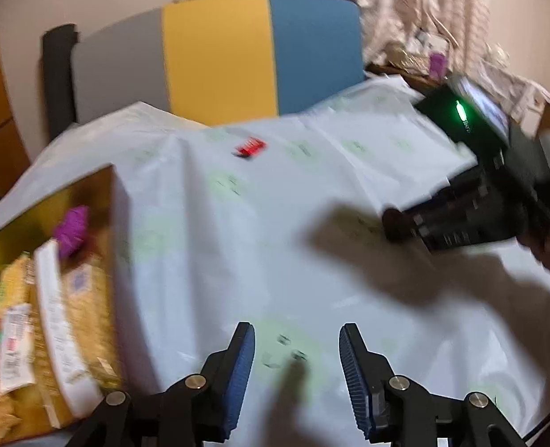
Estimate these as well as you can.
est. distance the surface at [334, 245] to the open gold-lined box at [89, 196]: 11.2 inches
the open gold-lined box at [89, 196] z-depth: 10.9 inches
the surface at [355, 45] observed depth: 35.0 inches
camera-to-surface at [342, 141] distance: 16.1 inches
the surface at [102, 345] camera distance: 5.5 inches
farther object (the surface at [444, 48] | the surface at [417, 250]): The surface at [444, 48]
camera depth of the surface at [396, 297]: 7.5 inches
